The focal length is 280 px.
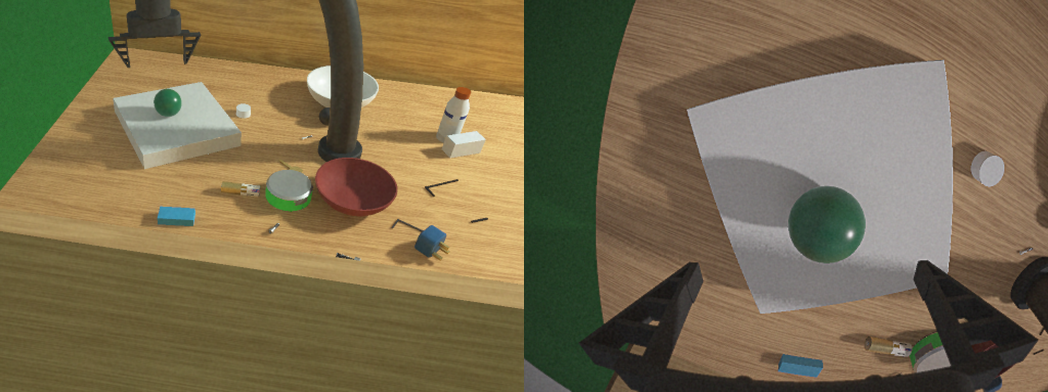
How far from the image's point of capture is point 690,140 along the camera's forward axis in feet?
0.822

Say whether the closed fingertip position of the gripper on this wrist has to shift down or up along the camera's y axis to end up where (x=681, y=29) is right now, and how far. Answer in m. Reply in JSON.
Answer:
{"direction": "up", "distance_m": 0.185}

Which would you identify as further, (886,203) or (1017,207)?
(1017,207)

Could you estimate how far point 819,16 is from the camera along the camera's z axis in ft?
0.656

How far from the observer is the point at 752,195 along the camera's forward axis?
230mm

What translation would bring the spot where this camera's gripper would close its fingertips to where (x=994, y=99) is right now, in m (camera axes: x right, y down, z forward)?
(0.190, -0.132, 0.083)

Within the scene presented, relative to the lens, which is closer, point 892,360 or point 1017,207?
point 1017,207

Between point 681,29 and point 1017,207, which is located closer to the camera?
point 681,29

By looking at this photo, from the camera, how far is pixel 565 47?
3.022 feet

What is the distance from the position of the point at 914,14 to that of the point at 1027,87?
145 mm

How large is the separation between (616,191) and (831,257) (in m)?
0.245

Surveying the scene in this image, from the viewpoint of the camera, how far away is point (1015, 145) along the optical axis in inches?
8.86

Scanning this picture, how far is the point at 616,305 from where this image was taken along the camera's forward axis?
358 millimetres

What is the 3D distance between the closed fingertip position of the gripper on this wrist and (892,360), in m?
0.358

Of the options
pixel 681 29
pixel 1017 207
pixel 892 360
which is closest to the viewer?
pixel 681 29

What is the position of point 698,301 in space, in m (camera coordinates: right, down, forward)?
(-0.114, 0.134, 0.333)

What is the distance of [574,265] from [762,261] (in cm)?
184.8

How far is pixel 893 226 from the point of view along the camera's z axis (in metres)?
0.233

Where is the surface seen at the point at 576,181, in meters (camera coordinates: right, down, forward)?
(-1.092, -0.076, 1.193)

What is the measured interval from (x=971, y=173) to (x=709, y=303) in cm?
34.0

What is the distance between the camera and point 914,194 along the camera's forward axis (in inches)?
8.63

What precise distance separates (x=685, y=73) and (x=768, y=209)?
0.469 feet

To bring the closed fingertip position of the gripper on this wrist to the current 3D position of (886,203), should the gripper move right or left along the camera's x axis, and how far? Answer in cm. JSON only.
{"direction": "right", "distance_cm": 7.3}

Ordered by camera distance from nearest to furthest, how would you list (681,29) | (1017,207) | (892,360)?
(681,29) < (1017,207) < (892,360)

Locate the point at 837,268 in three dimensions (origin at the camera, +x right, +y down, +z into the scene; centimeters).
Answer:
(4.8, 6.8, 25.4)

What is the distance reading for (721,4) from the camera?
199 millimetres

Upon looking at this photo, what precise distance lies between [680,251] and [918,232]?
0.825ft
